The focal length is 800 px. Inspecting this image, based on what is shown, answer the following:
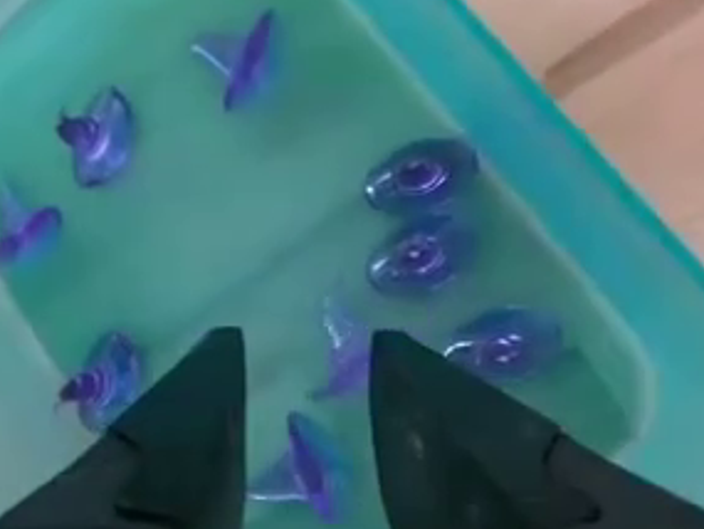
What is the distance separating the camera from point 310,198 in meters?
0.178

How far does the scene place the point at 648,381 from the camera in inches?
6.61

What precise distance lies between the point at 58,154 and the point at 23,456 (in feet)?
0.236

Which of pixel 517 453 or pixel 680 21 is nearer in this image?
pixel 517 453

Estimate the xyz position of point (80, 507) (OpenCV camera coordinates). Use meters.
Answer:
(-0.021, 0.018, 0.059)

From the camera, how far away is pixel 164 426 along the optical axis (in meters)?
0.074

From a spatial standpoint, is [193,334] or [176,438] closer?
[176,438]

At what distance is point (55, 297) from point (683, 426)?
0.457 ft

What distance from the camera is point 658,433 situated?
0.551ft

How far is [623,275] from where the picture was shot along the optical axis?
0.164m

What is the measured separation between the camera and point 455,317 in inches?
6.82

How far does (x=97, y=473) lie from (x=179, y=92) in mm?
133

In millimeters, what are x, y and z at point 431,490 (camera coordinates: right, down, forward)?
(7, 21, 79)

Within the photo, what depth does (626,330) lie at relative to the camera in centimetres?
16.8

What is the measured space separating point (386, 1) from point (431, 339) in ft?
0.238

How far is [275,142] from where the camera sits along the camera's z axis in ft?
0.588

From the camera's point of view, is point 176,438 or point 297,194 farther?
point 297,194

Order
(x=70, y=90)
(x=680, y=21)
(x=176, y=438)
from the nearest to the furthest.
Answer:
(x=176, y=438) → (x=680, y=21) → (x=70, y=90)

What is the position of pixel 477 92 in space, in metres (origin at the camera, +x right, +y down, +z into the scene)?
(0.024, -0.034, 0.163)

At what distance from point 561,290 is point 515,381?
2.1 cm

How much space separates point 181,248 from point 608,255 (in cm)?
9.1

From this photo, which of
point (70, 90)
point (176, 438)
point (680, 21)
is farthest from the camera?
point (70, 90)

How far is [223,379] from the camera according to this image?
87mm
